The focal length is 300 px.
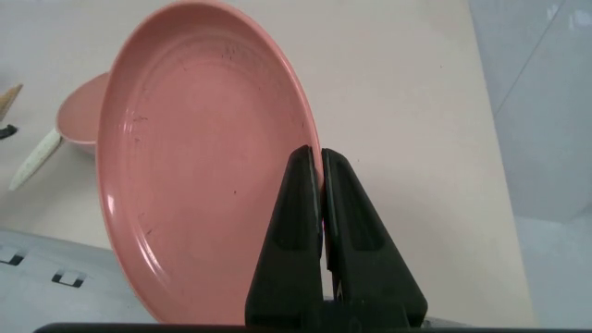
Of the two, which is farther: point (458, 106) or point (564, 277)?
point (564, 277)

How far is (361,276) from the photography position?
0.075 metres

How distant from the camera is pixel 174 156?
18.1cm

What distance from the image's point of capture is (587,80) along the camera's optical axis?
666mm

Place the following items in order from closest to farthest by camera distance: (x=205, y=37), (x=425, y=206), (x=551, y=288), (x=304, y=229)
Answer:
(x=304, y=229), (x=205, y=37), (x=425, y=206), (x=551, y=288)

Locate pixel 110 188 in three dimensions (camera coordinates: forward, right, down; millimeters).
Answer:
(194, -119, 14)

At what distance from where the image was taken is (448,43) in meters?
0.562

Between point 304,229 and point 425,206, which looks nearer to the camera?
point 304,229

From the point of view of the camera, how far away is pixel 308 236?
0.085 m

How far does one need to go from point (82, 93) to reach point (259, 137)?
14.74 inches

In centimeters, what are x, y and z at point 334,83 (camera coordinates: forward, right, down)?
(52.9, 7.0, -14.5)

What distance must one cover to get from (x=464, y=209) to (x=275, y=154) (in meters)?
0.305

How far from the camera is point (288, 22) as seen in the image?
2.170ft

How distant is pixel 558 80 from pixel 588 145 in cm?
26.9

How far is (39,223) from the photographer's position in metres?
0.390

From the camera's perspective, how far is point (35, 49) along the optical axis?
2.357 ft

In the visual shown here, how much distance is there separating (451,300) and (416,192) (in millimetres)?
126

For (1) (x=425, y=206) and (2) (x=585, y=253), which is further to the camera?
(2) (x=585, y=253)

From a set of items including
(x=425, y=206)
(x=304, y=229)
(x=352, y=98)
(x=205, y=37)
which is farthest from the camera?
(x=352, y=98)

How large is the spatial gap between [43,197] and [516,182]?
47.44 inches

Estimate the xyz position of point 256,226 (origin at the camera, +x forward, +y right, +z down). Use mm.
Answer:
(150, -19, 30)

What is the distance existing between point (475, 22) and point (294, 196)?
0.709 metres

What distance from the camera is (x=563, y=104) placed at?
2.363ft
